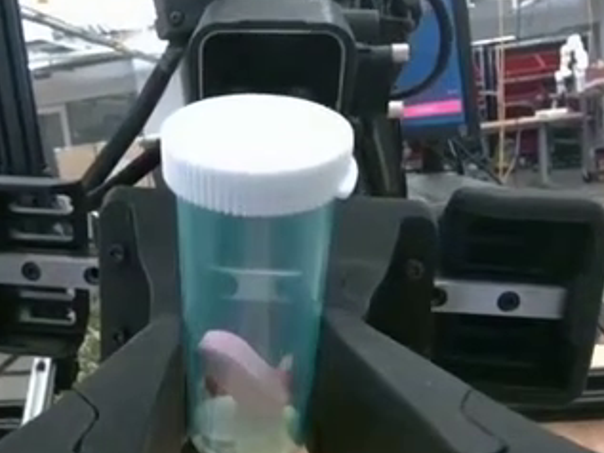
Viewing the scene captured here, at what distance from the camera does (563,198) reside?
7.42 inches

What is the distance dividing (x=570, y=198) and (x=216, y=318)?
132 millimetres

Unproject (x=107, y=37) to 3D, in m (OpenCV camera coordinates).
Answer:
(-1.571, -1.537, 4.806)

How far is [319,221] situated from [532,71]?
5830mm

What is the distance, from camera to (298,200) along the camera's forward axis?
81 millimetres

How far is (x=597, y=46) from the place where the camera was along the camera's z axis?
552.2cm

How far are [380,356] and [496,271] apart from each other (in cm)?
11.2

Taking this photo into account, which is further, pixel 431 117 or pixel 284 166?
pixel 431 117

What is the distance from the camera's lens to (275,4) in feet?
0.67

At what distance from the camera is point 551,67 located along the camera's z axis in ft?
17.92

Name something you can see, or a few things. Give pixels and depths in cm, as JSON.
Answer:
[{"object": "white cap", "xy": [258, 149], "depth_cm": 8.2}]

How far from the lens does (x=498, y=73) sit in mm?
5429

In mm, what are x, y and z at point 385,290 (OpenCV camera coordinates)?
(21, 17, 166)

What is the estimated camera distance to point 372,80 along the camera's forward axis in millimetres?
209

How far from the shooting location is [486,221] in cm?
18.9

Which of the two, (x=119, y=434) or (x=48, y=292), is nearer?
(x=119, y=434)

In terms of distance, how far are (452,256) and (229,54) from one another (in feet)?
0.30

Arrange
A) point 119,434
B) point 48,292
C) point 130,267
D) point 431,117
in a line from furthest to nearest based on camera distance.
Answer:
1. point 431,117
2. point 48,292
3. point 130,267
4. point 119,434
